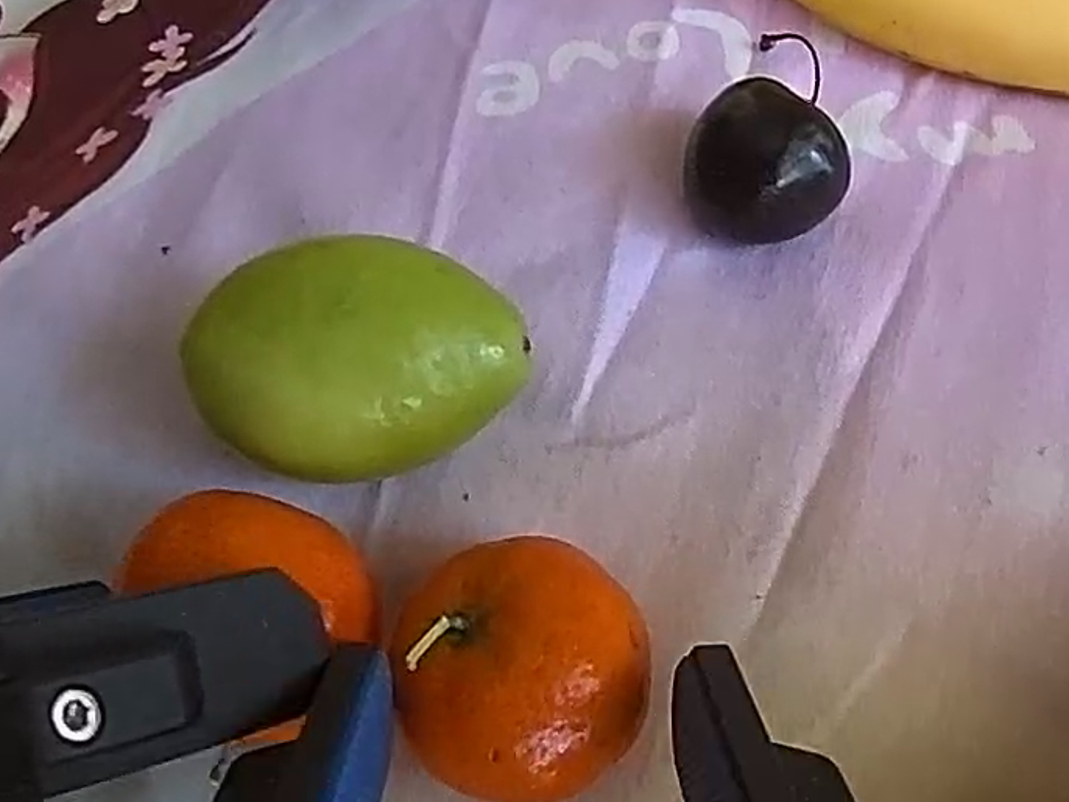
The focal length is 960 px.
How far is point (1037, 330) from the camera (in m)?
0.144
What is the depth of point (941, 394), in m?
0.143
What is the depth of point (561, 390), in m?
0.157
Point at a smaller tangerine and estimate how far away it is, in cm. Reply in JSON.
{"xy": [518, 651], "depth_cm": 11.6}
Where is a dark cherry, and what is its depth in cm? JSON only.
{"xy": [769, 159], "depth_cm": 15.0}
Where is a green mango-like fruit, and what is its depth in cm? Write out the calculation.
Position in the image: (345, 355)
Endpoints: (196, 407), (511, 302)
Span in pixels = sqrt((511 - 196)^2 + (407 - 302)^2) = 332 px
Physical span ≈ 5.1 cm
Depth = focal length * physical span / span in pixels = 960 * 5.1 / 332 = 14.7 cm
